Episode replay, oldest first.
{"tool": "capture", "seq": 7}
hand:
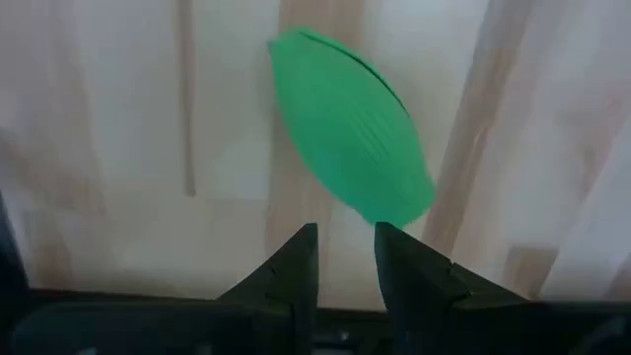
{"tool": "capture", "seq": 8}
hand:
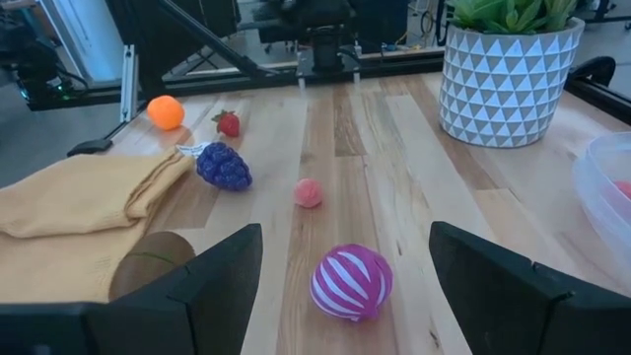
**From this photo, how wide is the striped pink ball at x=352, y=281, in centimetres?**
about 4.7cm

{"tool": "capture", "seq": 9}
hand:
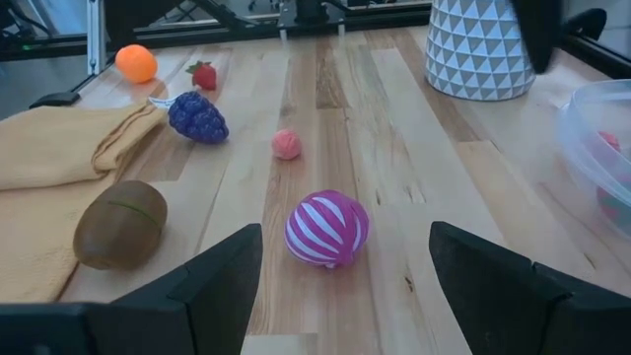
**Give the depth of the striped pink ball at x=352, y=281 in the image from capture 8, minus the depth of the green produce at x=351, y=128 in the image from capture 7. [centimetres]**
7.6cm

